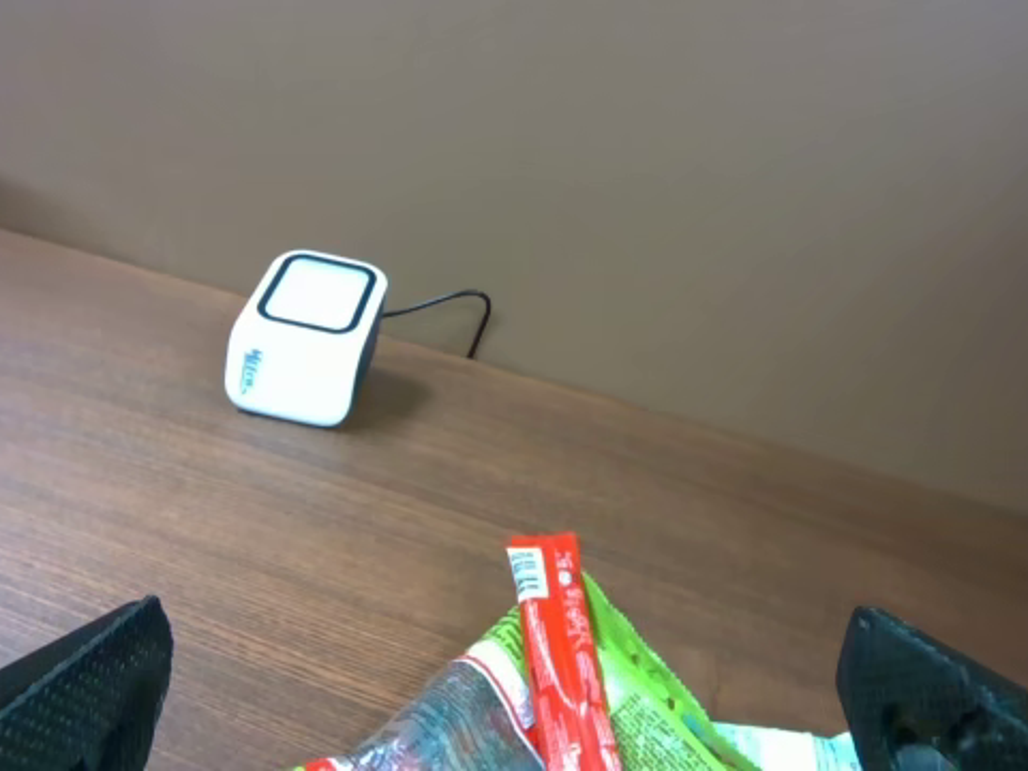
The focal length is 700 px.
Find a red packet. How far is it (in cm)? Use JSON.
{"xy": [577, 737], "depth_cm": 25.6}
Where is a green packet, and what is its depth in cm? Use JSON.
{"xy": [465, 724], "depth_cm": 26.5}
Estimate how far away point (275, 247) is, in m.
0.651
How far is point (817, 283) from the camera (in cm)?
56.1
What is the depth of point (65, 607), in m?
0.310
